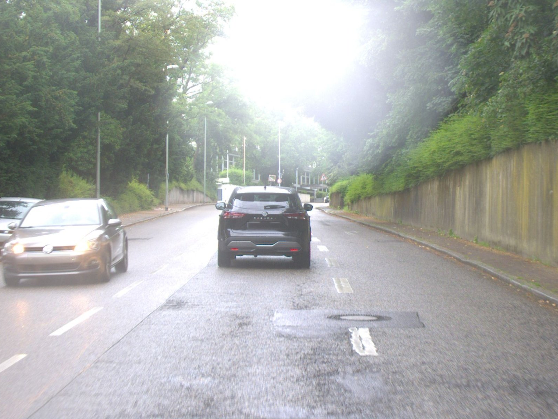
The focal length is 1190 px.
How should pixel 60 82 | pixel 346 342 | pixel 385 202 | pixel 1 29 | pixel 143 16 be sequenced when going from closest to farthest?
pixel 346 342
pixel 1 29
pixel 60 82
pixel 143 16
pixel 385 202

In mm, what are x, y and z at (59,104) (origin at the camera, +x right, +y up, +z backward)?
(-7322, 3463, -39804)

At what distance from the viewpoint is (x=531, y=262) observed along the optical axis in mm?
23863

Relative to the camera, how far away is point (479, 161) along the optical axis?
3400cm

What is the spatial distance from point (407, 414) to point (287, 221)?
14.2 m

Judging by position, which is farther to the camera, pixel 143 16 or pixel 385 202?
pixel 385 202

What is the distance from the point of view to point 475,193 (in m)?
34.8

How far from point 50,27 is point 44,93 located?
3706 mm

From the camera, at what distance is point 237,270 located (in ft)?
73.7

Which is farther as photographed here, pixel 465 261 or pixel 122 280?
pixel 465 261

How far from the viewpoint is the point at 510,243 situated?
2879 cm

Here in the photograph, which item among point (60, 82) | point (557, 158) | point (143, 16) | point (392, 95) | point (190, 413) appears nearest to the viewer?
point (190, 413)

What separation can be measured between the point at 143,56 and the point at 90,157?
225 inches

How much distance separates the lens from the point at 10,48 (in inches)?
1458

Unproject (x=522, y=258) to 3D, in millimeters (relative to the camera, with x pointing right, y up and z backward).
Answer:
(5107, -1015, -25133)

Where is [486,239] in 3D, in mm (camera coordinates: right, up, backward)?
(5567, -797, -32166)

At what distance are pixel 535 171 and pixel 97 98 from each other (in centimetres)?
2493

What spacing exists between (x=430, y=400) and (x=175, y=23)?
52677 millimetres

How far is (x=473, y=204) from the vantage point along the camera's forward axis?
35.3 m

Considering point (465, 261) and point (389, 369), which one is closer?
point (389, 369)

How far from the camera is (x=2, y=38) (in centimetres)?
3213

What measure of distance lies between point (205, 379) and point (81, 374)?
41.5 inches

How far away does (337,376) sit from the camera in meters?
9.86
